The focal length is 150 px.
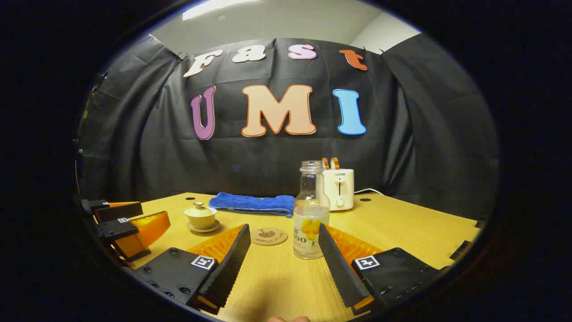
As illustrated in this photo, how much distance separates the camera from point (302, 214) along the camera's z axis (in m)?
0.223

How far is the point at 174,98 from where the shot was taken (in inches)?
27.83

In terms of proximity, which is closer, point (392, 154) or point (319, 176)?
point (319, 176)

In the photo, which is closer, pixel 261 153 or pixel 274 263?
pixel 274 263

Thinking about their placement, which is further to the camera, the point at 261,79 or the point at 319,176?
the point at 261,79

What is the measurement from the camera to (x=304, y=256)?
22.6cm

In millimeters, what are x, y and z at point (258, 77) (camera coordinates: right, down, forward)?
(-168, -613, 720)

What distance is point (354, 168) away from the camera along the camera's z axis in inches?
28.36

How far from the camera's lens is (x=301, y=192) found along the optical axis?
24.5 centimetres

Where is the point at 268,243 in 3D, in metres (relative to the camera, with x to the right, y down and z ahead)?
(-0.043, 0.215, 0.295)

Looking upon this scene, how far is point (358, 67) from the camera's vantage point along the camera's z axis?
0.723 meters

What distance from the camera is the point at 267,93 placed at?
28.36 inches

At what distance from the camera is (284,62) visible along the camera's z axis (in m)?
0.729

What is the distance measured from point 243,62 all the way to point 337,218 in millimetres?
1148

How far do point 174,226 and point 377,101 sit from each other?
122.6 cm

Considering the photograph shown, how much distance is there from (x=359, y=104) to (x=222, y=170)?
3.023ft

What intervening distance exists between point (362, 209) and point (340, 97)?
696 mm
